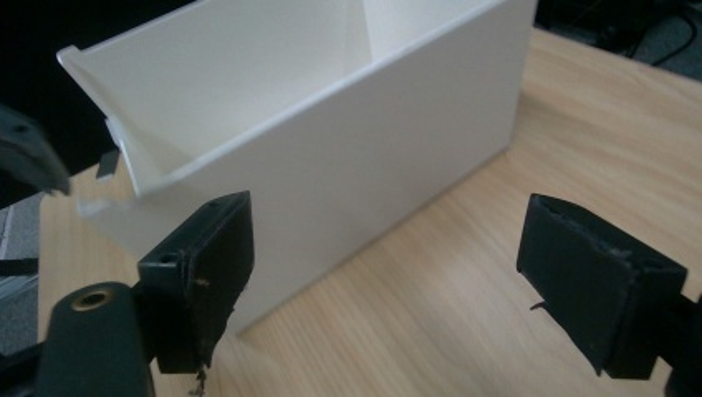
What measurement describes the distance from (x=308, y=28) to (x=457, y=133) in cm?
20.9

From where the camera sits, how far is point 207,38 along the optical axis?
325 mm

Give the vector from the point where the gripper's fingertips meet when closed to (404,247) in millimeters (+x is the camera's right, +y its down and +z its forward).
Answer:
(34, 29, 166)

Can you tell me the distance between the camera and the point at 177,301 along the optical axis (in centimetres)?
6.5

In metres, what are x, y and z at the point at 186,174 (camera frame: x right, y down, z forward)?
(-0.073, -0.011, 0.161)

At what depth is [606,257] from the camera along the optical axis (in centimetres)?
6.9

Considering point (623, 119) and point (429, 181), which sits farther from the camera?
point (623, 119)

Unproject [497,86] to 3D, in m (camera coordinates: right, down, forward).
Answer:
(0.106, -0.081, 0.256)

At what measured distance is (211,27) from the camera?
32.1cm

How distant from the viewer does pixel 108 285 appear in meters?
0.07

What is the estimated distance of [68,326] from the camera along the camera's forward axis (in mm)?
56

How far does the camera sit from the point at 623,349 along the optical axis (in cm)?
6.8

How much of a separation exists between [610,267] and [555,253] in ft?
0.05

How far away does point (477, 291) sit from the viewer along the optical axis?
0.25m

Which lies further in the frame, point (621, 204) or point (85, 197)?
point (85, 197)

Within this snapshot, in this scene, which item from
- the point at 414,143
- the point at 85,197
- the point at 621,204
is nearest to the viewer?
the point at 414,143

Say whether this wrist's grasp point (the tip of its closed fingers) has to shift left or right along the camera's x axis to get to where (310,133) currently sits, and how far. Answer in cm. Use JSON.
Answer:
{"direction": "left", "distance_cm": 2.9}

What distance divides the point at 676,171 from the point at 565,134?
3.23 inches

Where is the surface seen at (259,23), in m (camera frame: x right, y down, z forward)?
(-0.087, -0.168, 0.343)

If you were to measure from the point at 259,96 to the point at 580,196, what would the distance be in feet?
1.03

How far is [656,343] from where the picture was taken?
67 millimetres

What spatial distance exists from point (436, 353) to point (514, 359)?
0.150 ft

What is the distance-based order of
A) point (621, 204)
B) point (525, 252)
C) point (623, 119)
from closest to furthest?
point (525, 252), point (621, 204), point (623, 119)

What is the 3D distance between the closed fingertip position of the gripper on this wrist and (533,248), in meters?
0.04

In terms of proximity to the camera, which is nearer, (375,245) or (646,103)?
(375,245)

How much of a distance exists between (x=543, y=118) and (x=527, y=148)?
0.146 feet

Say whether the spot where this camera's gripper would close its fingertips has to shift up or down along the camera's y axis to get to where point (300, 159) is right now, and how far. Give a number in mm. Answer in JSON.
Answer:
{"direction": "up", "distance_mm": 30}
